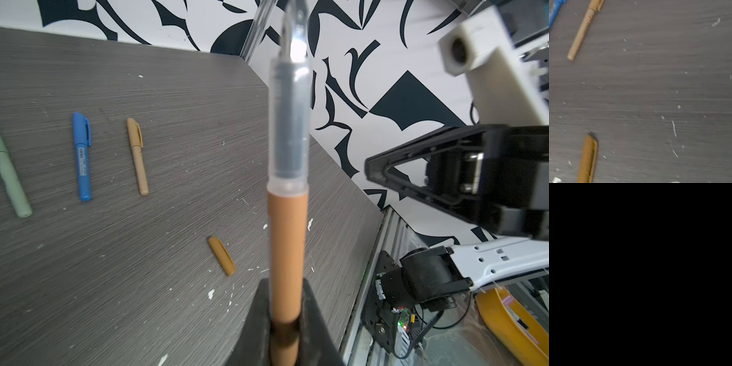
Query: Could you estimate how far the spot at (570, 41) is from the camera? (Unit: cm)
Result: 37.8cm
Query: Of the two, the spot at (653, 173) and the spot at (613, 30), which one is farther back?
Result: the spot at (613, 30)
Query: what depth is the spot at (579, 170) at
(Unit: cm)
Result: 31.3cm
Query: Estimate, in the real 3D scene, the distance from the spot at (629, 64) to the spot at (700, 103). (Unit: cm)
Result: 9.2cm
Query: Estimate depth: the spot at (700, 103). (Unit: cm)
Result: 34.3cm
